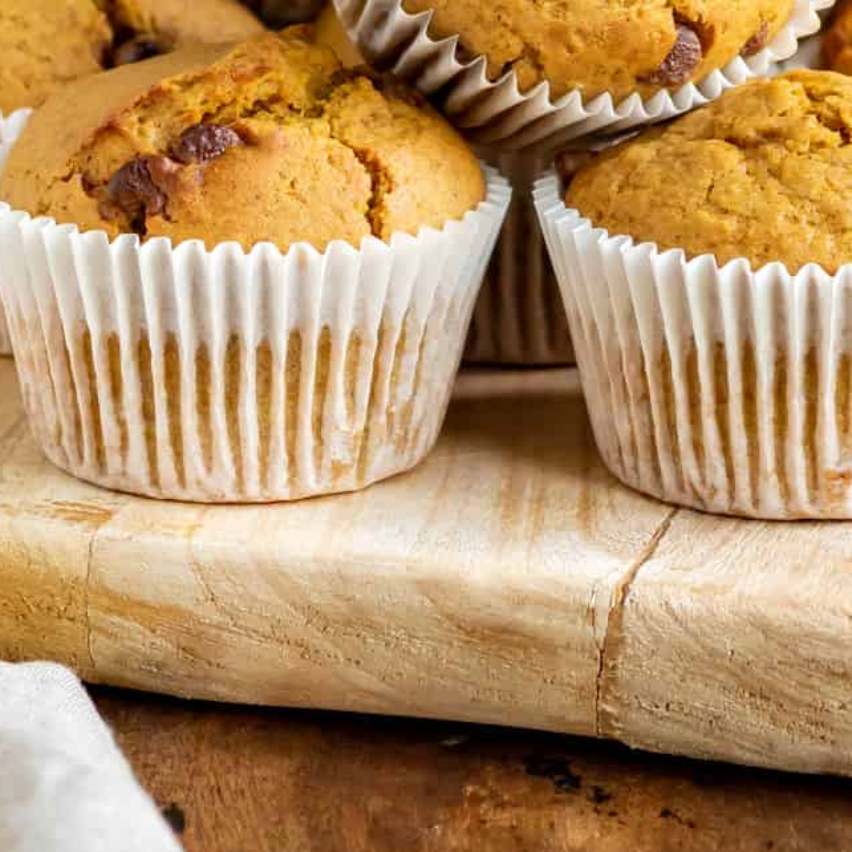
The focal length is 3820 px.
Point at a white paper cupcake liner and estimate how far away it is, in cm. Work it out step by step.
Position in the image: (232, 352)
Opposite edges: (12, 341), (457, 356)
Apparent size = sqrt((457 - 12)^2 + (356 - 341)^2) = 445 px
True size: about 6.0 cm
Depth = focal length * true size / apparent size = 3820 * 6.0 / 445 = 51.5 cm
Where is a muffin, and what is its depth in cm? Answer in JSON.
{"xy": [803, 299], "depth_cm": 50.2}
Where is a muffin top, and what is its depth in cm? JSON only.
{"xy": [815, 179], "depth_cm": 51.0}
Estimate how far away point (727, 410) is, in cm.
51.2
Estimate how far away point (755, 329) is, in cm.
50.6
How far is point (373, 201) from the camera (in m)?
0.52
